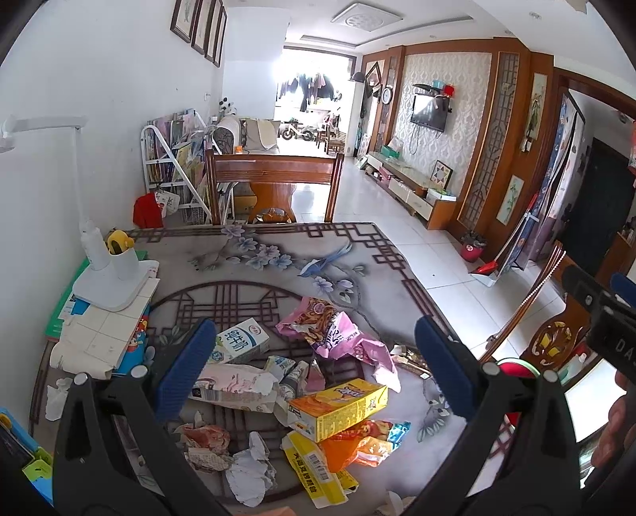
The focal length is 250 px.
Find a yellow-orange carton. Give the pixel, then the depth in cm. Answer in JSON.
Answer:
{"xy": [337, 409], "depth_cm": 22.8}

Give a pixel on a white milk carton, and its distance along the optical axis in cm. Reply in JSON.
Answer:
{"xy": [239, 345], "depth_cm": 33.9}

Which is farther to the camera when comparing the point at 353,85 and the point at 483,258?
the point at 353,85

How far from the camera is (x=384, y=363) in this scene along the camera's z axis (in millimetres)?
342

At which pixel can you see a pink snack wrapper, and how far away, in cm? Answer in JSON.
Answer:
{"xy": [337, 334], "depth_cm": 35.0}

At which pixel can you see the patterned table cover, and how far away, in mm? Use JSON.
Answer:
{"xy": [278, 258], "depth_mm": 590}

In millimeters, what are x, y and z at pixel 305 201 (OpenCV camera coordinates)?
(-119, -539, 2755)

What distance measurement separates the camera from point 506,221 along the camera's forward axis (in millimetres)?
1837

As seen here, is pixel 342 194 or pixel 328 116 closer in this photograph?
pixel 342 194

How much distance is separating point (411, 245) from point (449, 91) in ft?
6.687

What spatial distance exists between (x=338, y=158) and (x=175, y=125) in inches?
37.07

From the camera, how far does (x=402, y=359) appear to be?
34.8cm

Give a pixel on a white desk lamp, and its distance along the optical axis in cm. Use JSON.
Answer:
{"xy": [107, 274], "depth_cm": 38.7}

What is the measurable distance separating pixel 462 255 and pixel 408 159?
186.0cm

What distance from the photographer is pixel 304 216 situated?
245.9 cm

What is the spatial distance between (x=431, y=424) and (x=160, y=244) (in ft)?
2.405

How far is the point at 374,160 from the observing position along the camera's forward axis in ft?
11.987

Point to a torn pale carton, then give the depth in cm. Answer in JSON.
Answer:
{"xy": [235, 387], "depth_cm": 23.6}

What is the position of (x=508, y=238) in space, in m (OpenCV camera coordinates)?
(1.834, -0.102, 1.799)

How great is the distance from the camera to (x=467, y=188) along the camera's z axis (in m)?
2.275

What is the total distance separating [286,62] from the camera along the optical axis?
13.161 ft

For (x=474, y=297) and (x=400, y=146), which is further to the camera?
(x=400, y=146)

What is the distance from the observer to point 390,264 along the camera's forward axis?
24.62 inches
